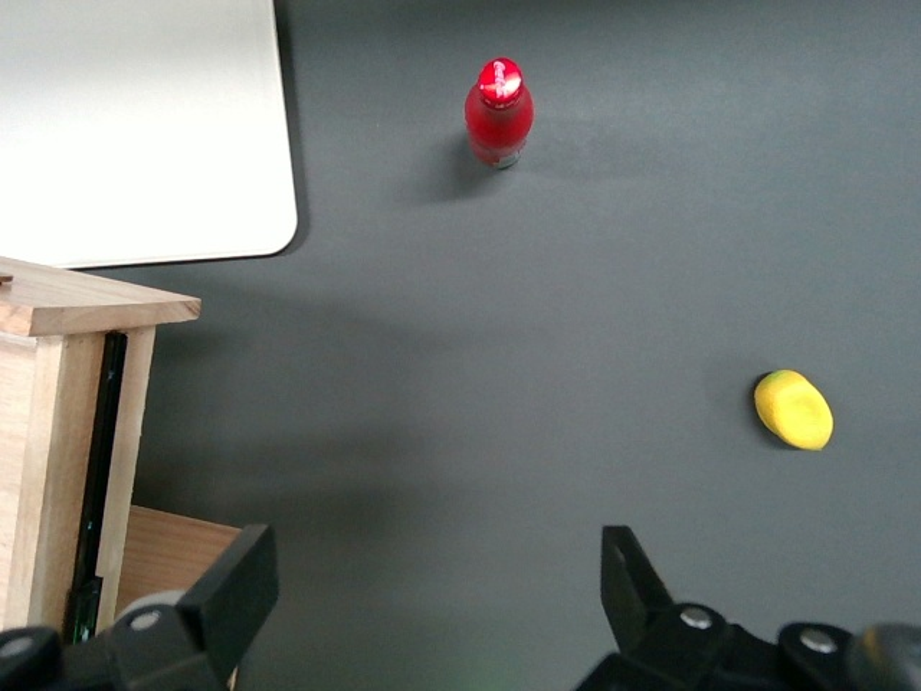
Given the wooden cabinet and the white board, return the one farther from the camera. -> white board
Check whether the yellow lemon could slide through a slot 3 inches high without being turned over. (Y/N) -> Y
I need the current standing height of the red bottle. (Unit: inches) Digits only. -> 7.1
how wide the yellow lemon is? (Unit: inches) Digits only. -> 2.2
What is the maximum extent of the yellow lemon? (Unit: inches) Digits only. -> 3.2
